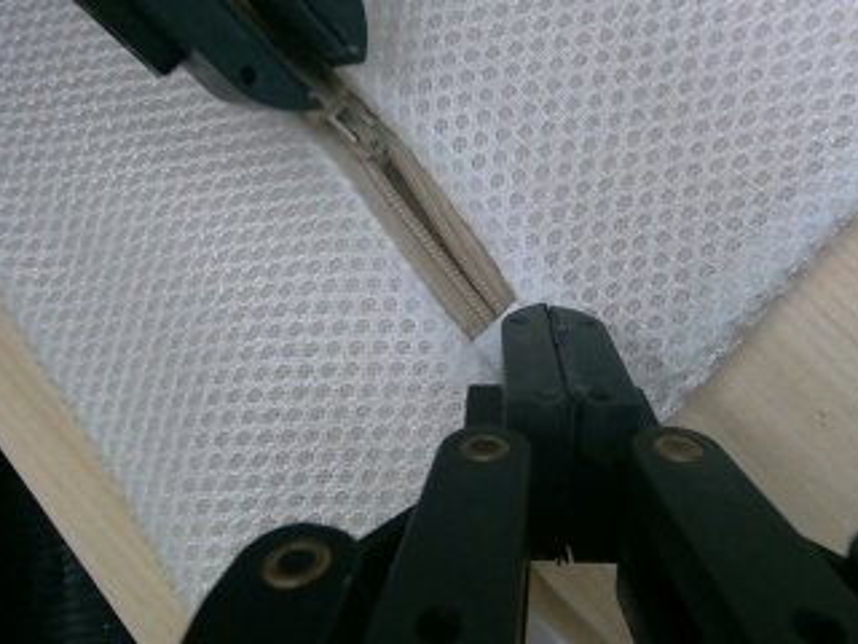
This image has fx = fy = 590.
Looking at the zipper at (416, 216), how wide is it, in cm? 1.3 cm
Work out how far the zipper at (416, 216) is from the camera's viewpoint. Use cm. 11.8 cm
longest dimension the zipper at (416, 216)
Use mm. 57 mm
